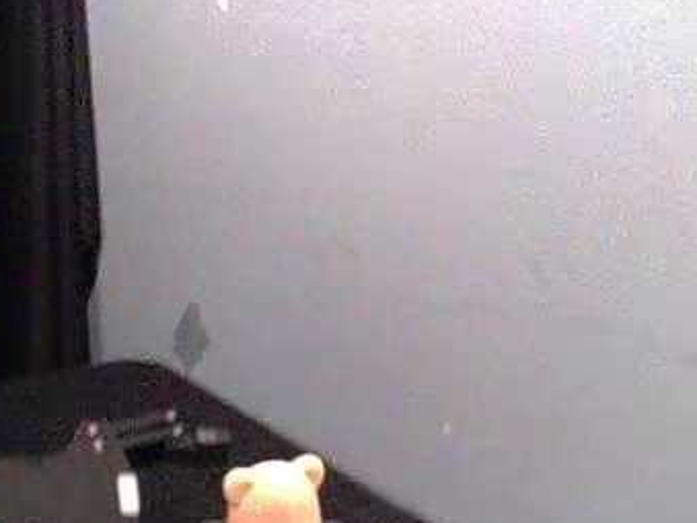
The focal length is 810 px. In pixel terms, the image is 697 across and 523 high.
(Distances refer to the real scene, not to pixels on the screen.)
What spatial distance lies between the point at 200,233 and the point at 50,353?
0.295 m

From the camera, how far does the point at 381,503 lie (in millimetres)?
619

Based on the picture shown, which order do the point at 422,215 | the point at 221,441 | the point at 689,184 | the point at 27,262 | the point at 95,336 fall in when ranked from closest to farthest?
the point at 221,441, the point at 689,184, the point at 422,215, the point at 27,262, the point at 95,336

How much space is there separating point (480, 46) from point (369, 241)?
16.6 cm

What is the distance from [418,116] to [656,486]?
27.7cm

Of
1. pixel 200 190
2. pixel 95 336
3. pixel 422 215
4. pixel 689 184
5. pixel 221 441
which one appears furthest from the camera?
pixel 95 336

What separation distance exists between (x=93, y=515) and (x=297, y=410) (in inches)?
15.23

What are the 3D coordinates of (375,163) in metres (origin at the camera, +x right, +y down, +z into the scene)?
(0.018, -0.072, 0.610)

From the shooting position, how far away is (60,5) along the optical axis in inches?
34.94

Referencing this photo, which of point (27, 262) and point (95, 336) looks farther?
point (95, 336)

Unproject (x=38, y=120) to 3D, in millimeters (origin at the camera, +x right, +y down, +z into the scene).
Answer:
(-351, -160, 883)

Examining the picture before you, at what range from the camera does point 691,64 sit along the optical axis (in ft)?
1.449

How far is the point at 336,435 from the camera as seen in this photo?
67.5 centimetres

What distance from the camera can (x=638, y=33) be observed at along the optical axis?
1.506 feet

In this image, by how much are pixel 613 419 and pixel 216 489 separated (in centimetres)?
29.9

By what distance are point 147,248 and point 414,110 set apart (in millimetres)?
407

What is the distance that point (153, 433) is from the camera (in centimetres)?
38.4

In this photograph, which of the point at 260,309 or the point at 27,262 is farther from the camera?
the point at 27,262

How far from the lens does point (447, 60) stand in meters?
0.553

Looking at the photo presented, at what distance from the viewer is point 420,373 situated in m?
0.600

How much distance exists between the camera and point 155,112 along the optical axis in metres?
0.826

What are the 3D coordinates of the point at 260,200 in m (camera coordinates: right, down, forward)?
(-0.079, -0.053, 0.715)

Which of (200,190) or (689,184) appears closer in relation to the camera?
(689,184)
